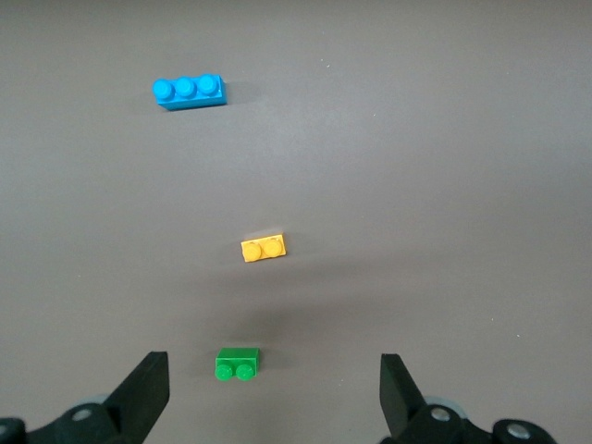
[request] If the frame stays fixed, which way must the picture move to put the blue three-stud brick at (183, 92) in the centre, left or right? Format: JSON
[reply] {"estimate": "right"}
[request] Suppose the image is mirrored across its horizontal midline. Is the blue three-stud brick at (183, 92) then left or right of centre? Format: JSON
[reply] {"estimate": "left"}
